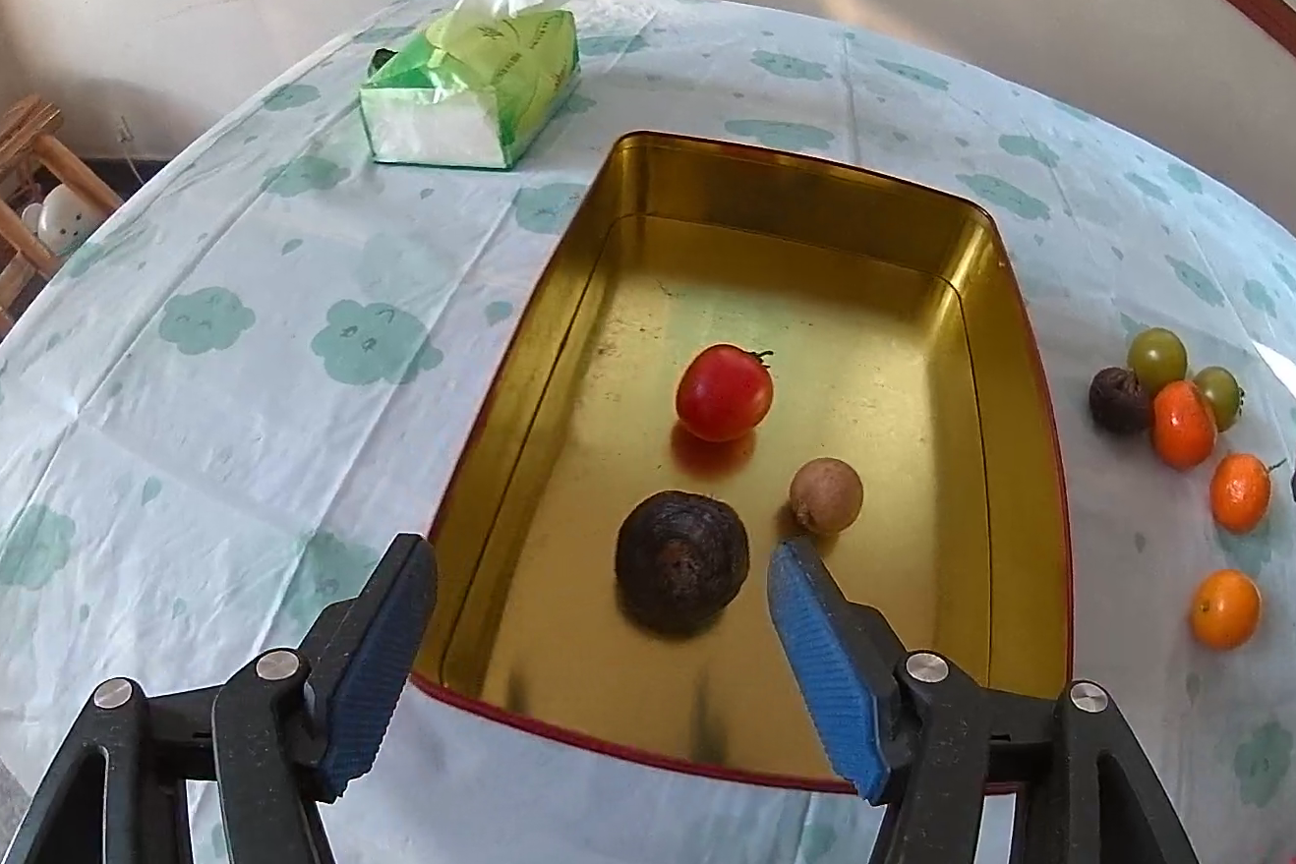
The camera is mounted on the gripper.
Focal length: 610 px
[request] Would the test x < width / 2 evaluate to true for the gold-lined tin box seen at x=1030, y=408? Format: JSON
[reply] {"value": "no"}
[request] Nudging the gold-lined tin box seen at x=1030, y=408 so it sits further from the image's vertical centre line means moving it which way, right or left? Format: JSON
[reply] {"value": "right"}
